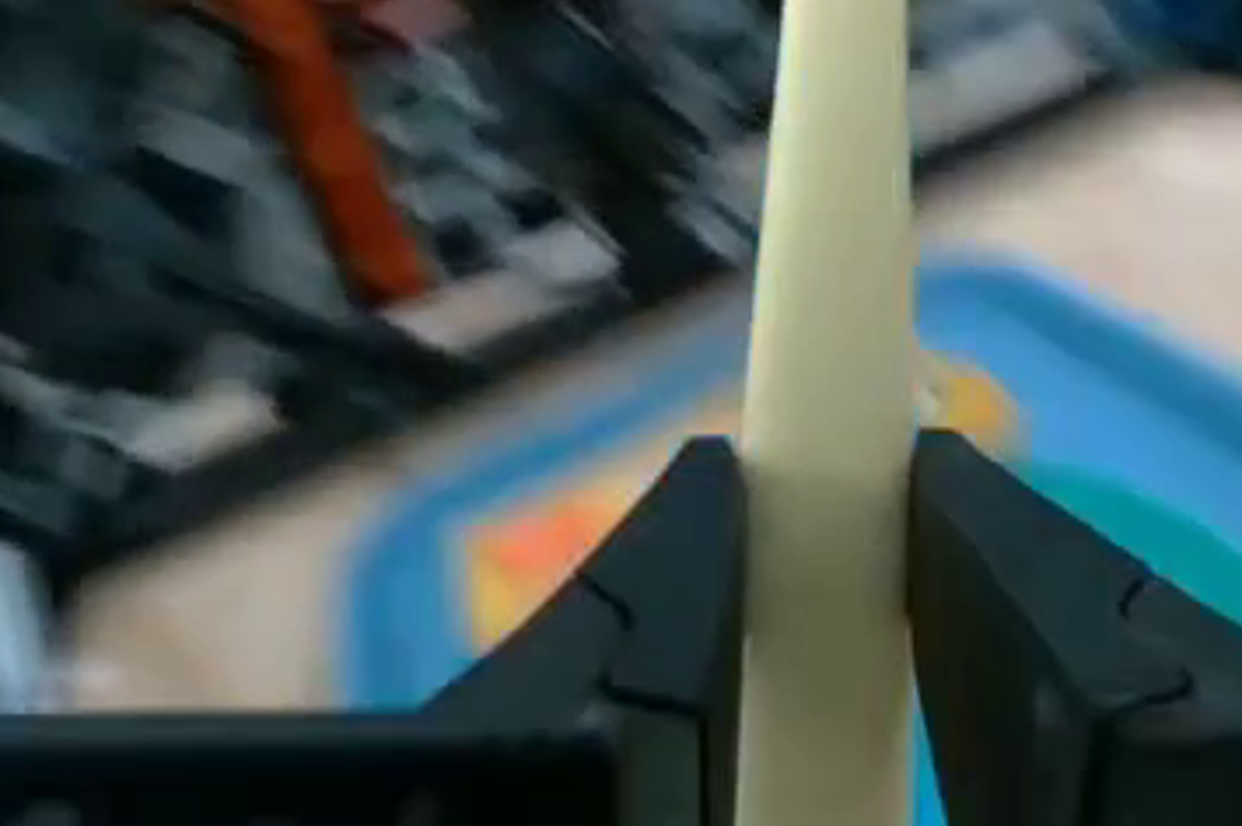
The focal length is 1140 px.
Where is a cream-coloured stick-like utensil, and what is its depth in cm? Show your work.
Position in the image: (841, 257)
Edges: (758, 280), (912, 279)
Size in pixels = √((912 - 758)² + (280 - 279)²) = 154 px
Real size ≈ 1.4 cm
Depth = focal length · real size / size in pixels = 1140 · 1.4 / 154 = 10.4 cm
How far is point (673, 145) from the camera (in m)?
0.644
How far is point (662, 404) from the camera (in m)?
0.586
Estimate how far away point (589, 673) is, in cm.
6.3
